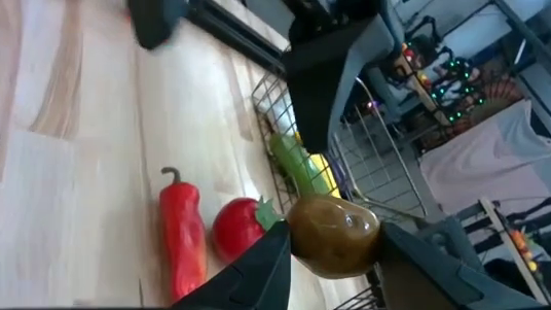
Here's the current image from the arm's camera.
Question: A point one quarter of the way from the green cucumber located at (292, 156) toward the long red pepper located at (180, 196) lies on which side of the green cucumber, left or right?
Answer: left

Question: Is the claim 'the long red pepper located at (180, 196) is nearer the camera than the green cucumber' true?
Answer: yes

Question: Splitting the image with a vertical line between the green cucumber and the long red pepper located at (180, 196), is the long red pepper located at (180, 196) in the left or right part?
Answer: left

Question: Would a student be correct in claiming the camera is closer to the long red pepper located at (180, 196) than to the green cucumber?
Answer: yes

